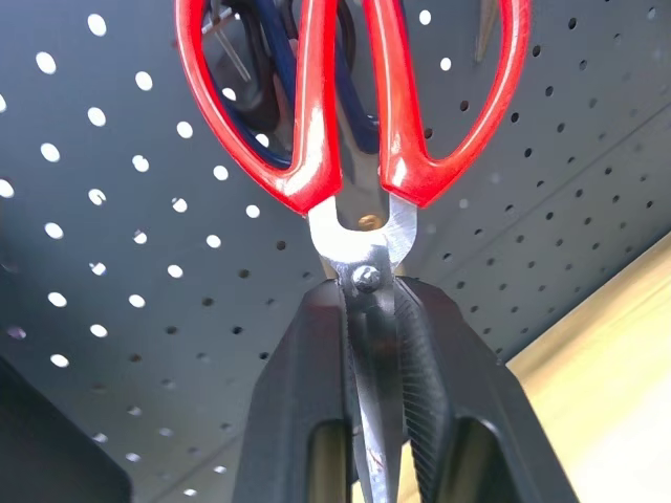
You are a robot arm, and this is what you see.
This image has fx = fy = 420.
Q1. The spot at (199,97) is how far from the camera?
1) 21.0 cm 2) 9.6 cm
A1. 2) 9.6 cm

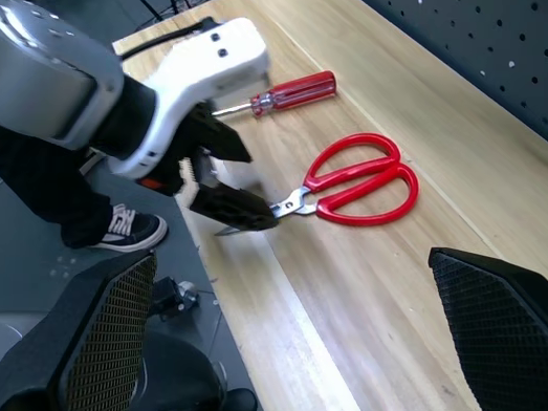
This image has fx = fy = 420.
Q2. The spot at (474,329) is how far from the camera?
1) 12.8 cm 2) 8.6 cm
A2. 2) 8.6 cm

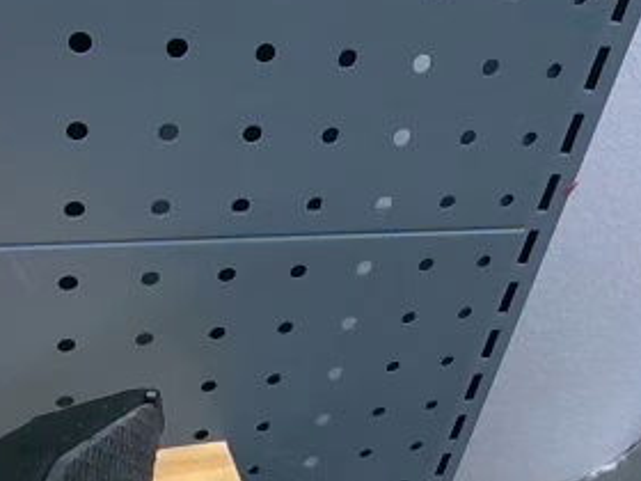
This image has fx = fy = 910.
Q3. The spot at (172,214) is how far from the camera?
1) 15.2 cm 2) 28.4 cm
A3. 2) 28.4 cm

